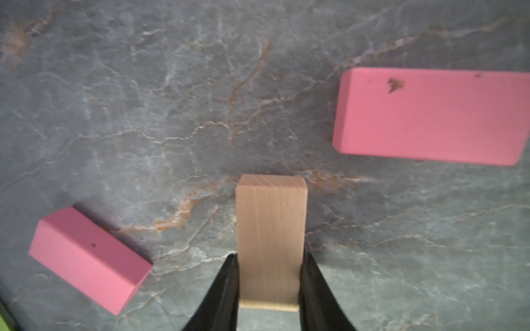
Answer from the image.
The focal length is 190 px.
> Give me the range from the camera to the pink bricks at x=429, y=115. Measure in mm. Answer in a sentence.
The pink bricks at x=429, y=115 are at a depth of 65 millimetres.
> How far must the arm move sideways so the gripper is aligned with the tan brick at x=271, y=224? Measure in mm. Answer in a sentence.
For the fingers to line up with the tan brick at x=271, y=224, the hand should shift 2 millimetres to the right.
> Figure out whether the pink bricks at x=429, y=115 lies left or right of the hand. Answer in a sentence.
With respect to the fingers, the pink bricks at x=429, y=115 are located on the right.
> State the up/down offset of the pink bricks at x=429, y=115 from the gripper's pointing line in the gripper frame. Measure in mm. Answer in a sentence.
The gripper's vertical error to the pink bricks at x=429, y=115, expressed in its own frame, is 72 millimetres up.
